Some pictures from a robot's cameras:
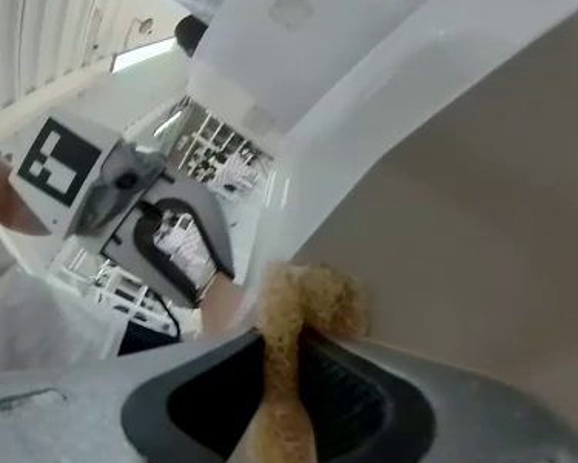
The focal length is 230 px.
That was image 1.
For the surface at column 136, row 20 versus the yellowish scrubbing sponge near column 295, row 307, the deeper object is the surface at column 136, row 20.
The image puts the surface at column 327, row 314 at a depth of 4.4 inches.
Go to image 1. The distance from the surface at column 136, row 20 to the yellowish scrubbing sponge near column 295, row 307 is 137.1 inches.
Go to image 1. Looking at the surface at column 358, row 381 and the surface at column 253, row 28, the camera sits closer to the surface at column 358, row 381.
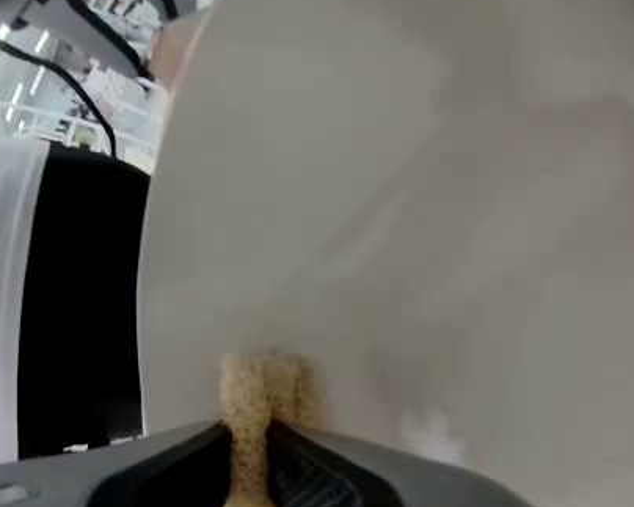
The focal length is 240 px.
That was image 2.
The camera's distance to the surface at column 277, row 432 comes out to 3.2 inches.
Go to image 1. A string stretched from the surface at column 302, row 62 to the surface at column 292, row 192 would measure 9.8 inches.
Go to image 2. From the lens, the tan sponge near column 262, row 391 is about 3.7 inches away.
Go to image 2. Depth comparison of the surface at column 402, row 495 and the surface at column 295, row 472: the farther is the surface at column 295, row 472.
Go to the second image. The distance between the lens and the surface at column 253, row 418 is 3.4 inches.
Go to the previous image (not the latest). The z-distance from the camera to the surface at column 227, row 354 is 3.3 inches.
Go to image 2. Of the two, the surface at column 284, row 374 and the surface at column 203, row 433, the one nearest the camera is the surface at column 203, row 433.
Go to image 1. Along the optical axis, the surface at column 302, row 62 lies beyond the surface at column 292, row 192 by 2.9 inches.
